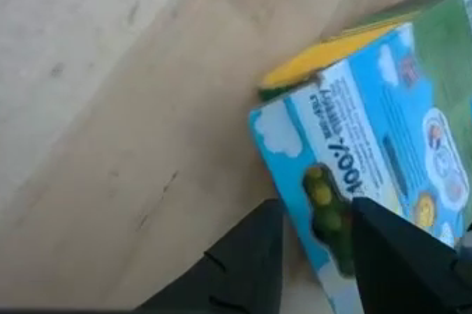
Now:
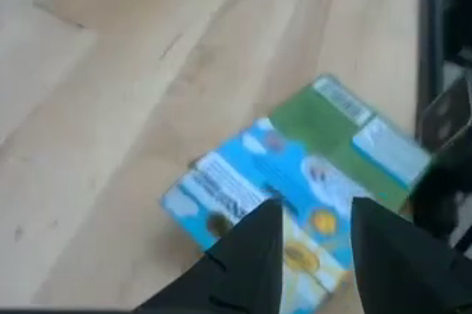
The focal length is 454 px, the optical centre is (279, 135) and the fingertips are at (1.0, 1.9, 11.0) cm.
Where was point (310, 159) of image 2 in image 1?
[433, 113]
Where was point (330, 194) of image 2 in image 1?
[438, 174]
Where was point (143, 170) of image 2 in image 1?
[210, 20]
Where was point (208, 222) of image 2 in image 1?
[306, 174]
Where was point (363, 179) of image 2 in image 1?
[468, 159]
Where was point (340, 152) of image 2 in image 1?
[459, 112]
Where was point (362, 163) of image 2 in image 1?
out of view
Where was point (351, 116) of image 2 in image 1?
out of view
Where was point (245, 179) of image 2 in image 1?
[368, 123]
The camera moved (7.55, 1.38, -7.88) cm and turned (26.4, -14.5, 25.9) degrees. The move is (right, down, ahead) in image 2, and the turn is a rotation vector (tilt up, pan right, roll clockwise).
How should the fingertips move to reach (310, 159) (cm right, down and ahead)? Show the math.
Same point in image 1: (433, 113)
Lens distortion: small
With the camera's turn undone = (433, 113) rotated by (-26.4, 14.5, -25.9) degrees = (607, 227)
Shift in x = 607 − 310 = 297 px
Pixels from centre = 607 − 279 = 328 px
Depth = (focal length × move right − pixels from centre × move ahead) / shift = (454 × 7.55 − 328 × (-7.88)) / 297 = (3427.7 − (-2584.64)) / 297 = 6012.34 / 297 = 20.2 cm
Right of the camera = (x − centre x) × depth / focal length = (310 − 279) × 20.2 / 454 = 1.4 cm
Down from the camera = (y − centre y) × depth / focal length = (159 − 135) × 20.2 / 454 = 1.1 cm
Offset = (right, down, depth) − fingertips = (1.4, 1.1, 20.2) − (1.0, 1.9, 11.0) = (0.4, -0.8, 9.2) cm
Between the fingers? no
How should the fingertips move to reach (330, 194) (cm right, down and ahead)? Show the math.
Same point in image 1: (438, 174)
Lens distortion: small
With the camera's turn undone = (438, 174) rotated by (-26.4, 14.5, -25.9) degrees = (669, 294)
Shift in x = 669 − 330 = 339 px
Pixels from centre = 669 − 279 = 390 px
Depth = (focal length × move right − pixels from centre × move ahead) / shift = (454 × 7.55 − 390 × (-7.88)) / 339 = (3427.7 − (-3073.2)) / 339 = 6500.9 / 339 = 19.2 cm
Right of the camera = (x − centre x) × depth / focal length = (330 − 279) × 19.2 / 454 = 2.2 cm
Down from the camera = (y − centre y) × depth / focal length = (194 − 135) × 19.2 / 454 = 2.5 cm
Offset = (right, down, depth) − fingertips = (2.2, 2.5, 19.2) − (1.0, 1.9, 11.0) = (1.2, 0.6, 8.2) cm
Between the fingers? no
